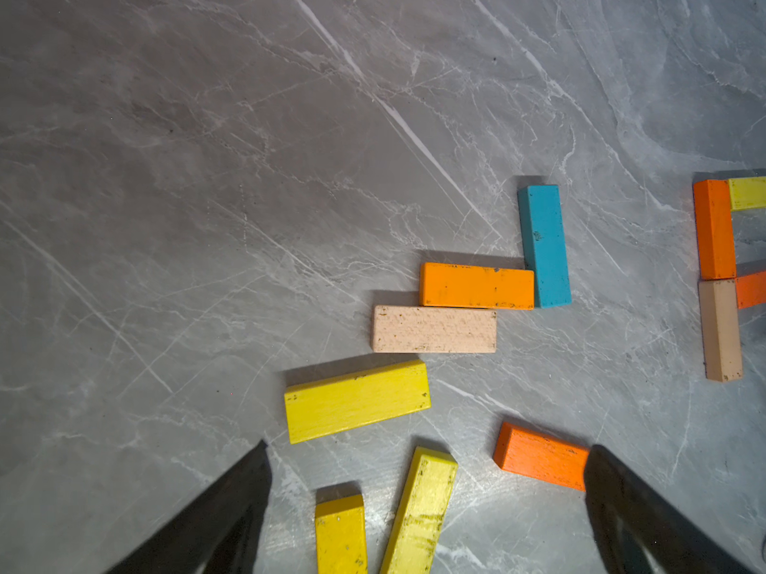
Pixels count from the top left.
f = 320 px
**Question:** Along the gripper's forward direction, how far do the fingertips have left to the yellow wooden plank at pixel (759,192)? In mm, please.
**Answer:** 273 mm

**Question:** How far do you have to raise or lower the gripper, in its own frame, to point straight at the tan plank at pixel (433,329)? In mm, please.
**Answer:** 37 mm down

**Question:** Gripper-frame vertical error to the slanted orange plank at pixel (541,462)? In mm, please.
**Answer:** 130 mm down

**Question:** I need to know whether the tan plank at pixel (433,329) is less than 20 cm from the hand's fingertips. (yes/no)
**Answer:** yes

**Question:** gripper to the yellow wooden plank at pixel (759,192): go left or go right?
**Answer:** right

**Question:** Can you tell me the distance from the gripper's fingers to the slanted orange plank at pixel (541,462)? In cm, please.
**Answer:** 18.0 cm

